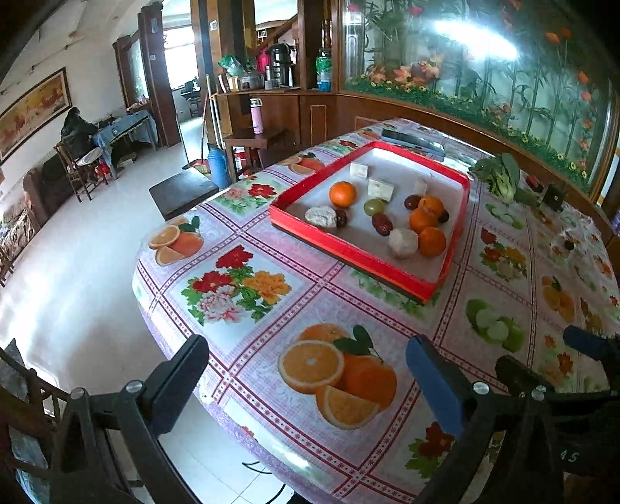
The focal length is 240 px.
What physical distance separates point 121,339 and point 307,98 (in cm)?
173.3

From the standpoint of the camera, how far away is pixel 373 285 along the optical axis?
0.736 feet

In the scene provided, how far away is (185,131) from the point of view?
3093 mm

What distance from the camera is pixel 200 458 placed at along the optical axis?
59.5 centimetres

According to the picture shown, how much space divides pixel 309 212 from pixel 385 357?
0.165 metres

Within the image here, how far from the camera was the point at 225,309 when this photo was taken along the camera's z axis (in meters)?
0.200

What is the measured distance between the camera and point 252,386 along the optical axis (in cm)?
15.8

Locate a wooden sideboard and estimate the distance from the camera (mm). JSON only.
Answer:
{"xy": [271, 109], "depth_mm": 1355}

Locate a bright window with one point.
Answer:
(178,58)

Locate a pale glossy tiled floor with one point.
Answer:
(78, 271)

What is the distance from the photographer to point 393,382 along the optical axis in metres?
0.156

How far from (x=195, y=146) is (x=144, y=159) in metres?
0.894

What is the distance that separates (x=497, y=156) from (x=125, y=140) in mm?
4280

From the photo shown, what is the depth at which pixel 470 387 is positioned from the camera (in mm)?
61

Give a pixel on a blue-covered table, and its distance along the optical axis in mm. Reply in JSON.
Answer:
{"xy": [124, 128], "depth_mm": 2081}

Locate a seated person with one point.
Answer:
(78,133)

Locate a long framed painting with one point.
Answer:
(33, 106)

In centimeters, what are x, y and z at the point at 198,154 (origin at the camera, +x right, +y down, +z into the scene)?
(-125.5, -129.5, 232.8)

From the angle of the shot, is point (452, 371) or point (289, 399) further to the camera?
point (289, 399)

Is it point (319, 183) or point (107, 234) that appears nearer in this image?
point (319, 183)

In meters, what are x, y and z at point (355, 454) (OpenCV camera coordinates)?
(0.033, 0.126, 0.121)

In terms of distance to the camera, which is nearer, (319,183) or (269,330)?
(269,330)

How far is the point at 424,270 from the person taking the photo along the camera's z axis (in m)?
0.231
